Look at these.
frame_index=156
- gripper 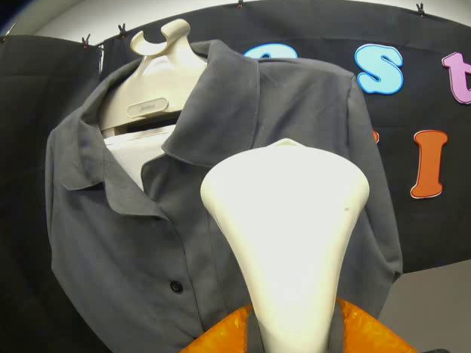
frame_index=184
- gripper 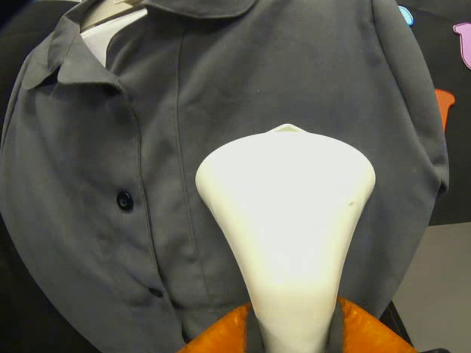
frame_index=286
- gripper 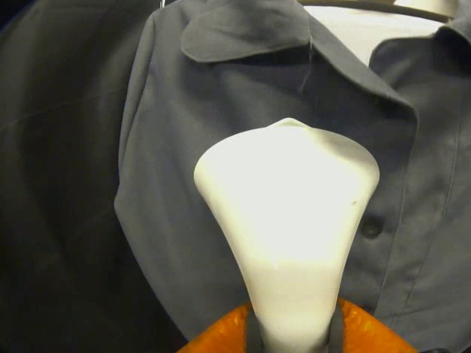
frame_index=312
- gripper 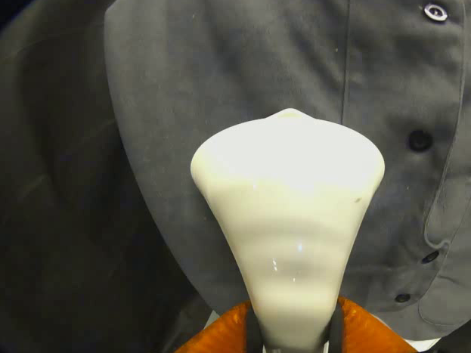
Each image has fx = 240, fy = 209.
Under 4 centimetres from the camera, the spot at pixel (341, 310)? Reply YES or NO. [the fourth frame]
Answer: NO
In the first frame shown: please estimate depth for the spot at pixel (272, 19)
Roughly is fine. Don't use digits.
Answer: Eighty-two centimetres
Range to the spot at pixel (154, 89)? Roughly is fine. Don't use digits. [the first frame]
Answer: Twenty-five centimetres
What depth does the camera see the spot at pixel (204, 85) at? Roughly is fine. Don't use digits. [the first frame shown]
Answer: Twenty centimetres
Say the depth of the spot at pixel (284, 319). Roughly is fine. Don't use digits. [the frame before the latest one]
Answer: Ten centimetres
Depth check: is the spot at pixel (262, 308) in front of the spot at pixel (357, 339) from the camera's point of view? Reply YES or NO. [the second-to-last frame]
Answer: NO
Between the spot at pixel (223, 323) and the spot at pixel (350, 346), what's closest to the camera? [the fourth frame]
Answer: The spot at pixel (350, 346)
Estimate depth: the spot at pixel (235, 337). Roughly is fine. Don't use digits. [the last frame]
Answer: Nine centimetres
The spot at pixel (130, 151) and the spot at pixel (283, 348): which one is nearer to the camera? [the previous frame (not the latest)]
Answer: The spot at pixel (283, 348)
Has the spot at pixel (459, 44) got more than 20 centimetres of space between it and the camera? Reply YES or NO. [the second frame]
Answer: YES
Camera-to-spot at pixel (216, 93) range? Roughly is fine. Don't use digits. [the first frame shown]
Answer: Twenty-one centimetres
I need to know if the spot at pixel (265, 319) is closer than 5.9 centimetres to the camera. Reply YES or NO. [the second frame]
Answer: NO
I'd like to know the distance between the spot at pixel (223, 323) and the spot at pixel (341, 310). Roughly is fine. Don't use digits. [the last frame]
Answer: Seven centimetres
